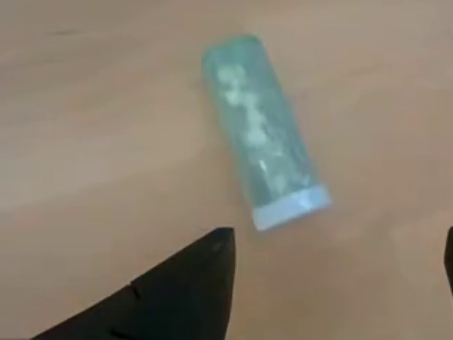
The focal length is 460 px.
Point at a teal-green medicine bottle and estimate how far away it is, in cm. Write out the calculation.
Pixel: (286, 193)
Endpoints: (228, 40), (295, 217)
Size in the image = sqrt((295 - 228)^2 + (217 - 40)^2) = 189 px
True size: about 6.7 cm
Distance from the camera = focal length * true size / size in the image = 460 * 6.7 / 189 = 16.3 cm
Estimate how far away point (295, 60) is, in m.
0.175
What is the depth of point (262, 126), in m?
0.153
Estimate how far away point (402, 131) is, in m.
0.179
